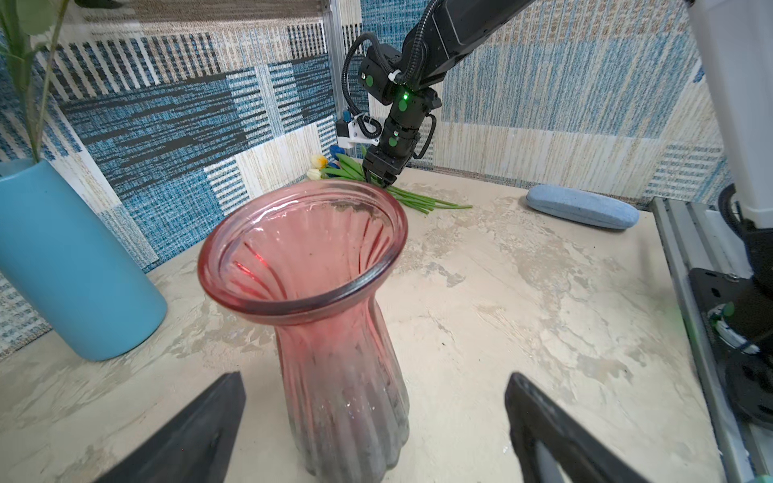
the blue vase depth value = 10.9 inches.
the blue case near (583, 207) grip opening = 2.1 inches.
est. distance the blue case near (583, 207) to the blue vase near (65, 262) = 27.4 inches.
